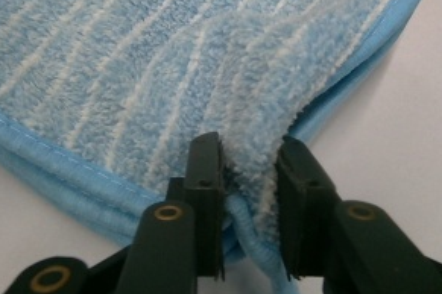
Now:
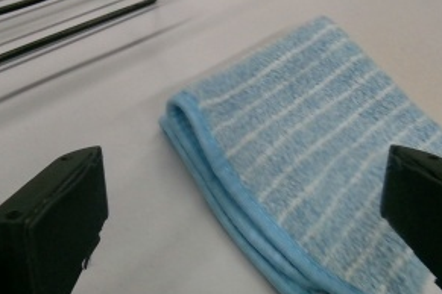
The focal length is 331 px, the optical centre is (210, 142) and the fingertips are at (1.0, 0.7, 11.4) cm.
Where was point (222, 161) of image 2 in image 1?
out of view
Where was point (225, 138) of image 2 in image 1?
out of view
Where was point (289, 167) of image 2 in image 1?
[94, 82]
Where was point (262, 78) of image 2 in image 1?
out of view
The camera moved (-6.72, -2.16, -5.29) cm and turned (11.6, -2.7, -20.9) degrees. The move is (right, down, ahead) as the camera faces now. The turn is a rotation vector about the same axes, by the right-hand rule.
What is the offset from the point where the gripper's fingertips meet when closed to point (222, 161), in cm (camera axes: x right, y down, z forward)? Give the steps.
Match in image 1: out of view, so can't triangulate
Depth ≈ 16.1 cm
Right of the camera = (x − centre x) × depth / focal length = (222 − 210) × 16.1 / 331 = 0.6 cm
Down from the camera = (y − centre y) × depth / focal length = (161 − 142) × 16.1 / 331 = 0.9 cm
Offset = (right, down, depth) − fingertips = (0.6, 0.9, 16.1) − (1.0, 0.7, 11.4) = (-0.4, 0.2, 4.7) cm
Between the fingers? no
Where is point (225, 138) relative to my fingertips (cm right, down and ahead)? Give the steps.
Match in image 1: out of view, so can't triangulate
Depth ≈ 16.6 cm
Right of the camera = (x − centre x) × depth / focal length = (225 − 210) × 16.6 / 331 = 0.8 cm
Down from the camera = (y − centre y) × depth / focal length = (138 − 142) × 16.6 / 331 = -0.2 cm
Offset = (right, down, depth) − fingertips = (0.8, -0.2, 16.6) − (1.0, 0.7, 11.4) = (-0.2, -0.9, 5.2) cm
Between the fingers? no
